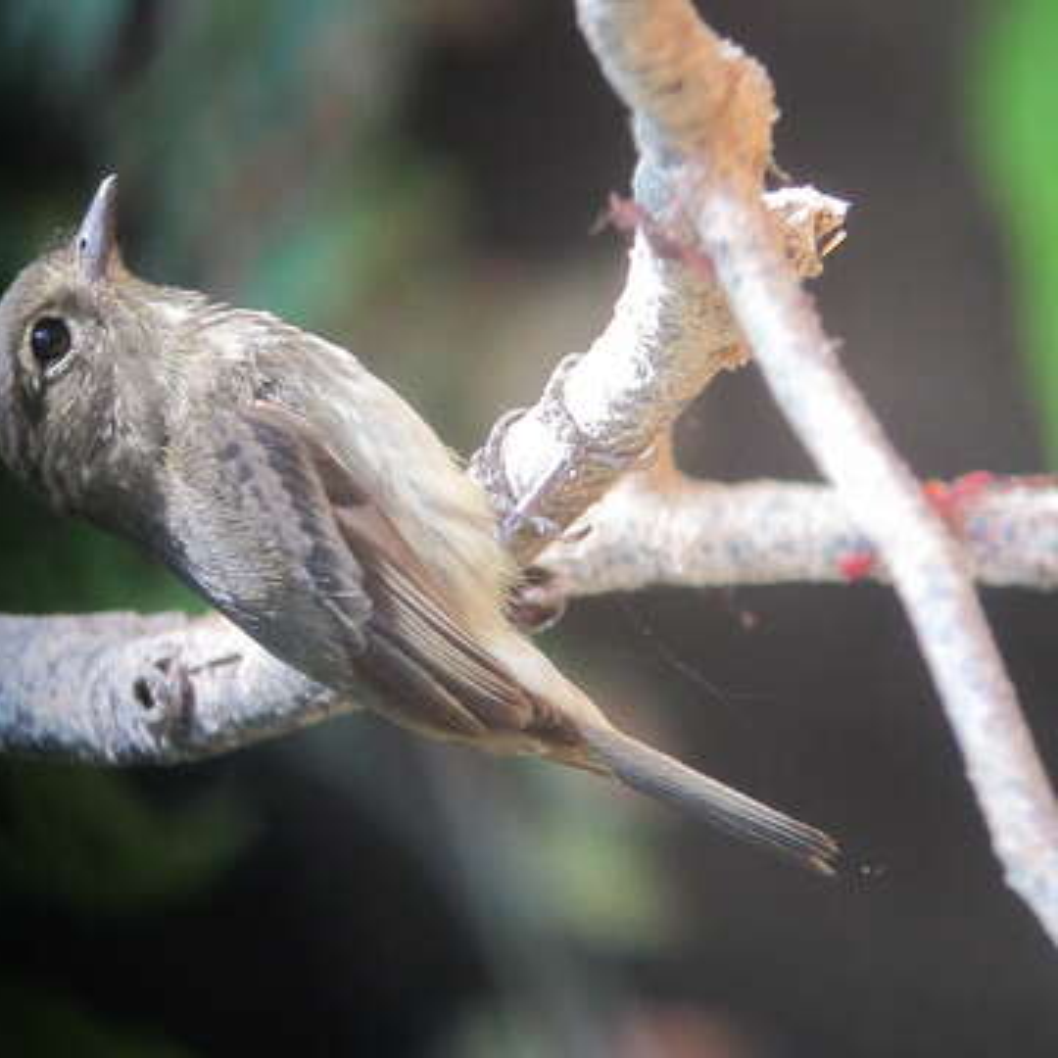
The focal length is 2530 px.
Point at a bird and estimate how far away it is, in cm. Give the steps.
Location: (301, 512)
Opposite edges: (7, 289), (830, 871)
Size in pixels = sqrt((830 - 7)**2 + (871 - 289)**2) = 1008 px
True size ~ 11.2 cm
Distance from the camera = focal length * true size / size in pixels = 2530 * 11.2 / 1008 = 28.1 cm
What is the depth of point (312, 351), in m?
0.281
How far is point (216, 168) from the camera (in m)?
0.294
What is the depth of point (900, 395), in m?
0.244
